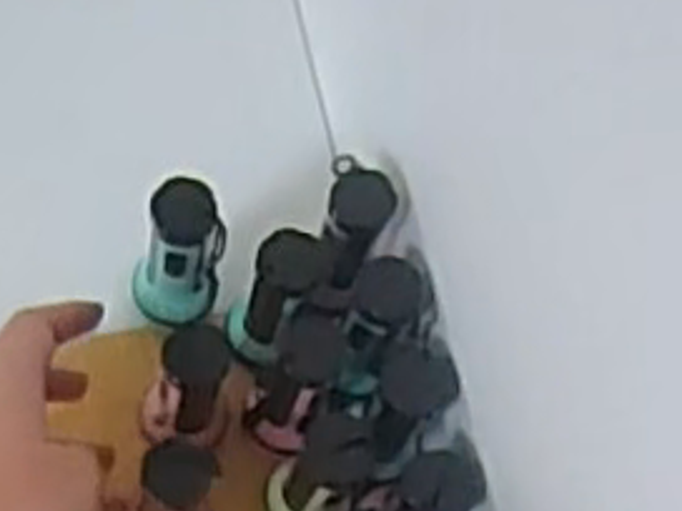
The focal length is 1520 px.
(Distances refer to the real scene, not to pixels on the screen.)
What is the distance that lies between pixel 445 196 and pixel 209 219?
0.09 m

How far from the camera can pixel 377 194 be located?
580mm

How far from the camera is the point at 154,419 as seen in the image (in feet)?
2.00

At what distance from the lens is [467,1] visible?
0.59m

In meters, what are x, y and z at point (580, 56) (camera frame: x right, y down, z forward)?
(0.081, -0.068, 0.530)

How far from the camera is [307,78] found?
718 millimetres

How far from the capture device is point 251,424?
2.022 ft

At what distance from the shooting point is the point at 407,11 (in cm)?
62.0

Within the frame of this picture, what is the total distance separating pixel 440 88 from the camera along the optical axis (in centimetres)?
59.4

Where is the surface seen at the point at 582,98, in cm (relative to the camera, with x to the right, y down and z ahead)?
(8.2, -5.3, 53.0)

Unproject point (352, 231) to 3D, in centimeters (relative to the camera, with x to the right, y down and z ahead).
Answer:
(0.4, -0.9, 57.8)

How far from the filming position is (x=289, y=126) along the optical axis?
2.365 feet

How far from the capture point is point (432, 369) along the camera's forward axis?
0.57m

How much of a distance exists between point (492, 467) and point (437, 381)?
40 millimetres
